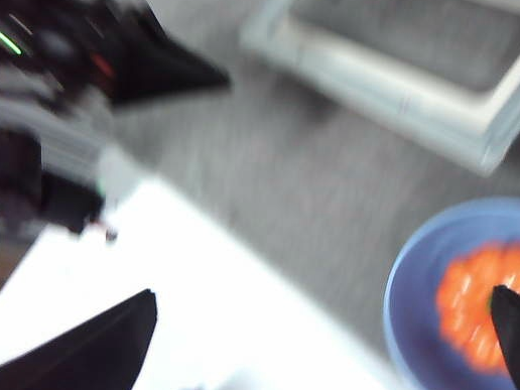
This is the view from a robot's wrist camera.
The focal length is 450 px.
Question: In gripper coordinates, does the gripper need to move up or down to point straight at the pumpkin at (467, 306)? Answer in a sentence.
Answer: In the end effector's frame, the vertical direction toward the pumpkin at (467, 306) is down.

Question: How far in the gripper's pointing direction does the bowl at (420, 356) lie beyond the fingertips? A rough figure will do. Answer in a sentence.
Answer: The approach depth from the fingertips to the bowl at (420, 356) is about 13 cm.

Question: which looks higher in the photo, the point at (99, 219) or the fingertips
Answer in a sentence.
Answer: In the photo, the point at (99, 219) appears higher than the fingertips.

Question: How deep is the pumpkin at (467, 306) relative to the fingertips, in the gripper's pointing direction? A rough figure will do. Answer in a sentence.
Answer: Along where the gripper points, the separation between its tips and the pumpkin at (467, 306) is 13 cm.

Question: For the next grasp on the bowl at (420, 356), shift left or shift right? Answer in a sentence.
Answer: Aligning the TCP with the bowl at (420, 356) requires a shift to the right.

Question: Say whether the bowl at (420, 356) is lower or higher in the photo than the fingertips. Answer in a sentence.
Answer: In the photo, the bowl at (420, 356) appears lower than the fingertips.

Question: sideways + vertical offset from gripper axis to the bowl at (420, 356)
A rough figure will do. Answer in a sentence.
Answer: The sideways and vertical offset from the gripper's axis to the bowl at (420, 356) is 6 cm right and 13 cm down.

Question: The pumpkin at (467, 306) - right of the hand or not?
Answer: yes

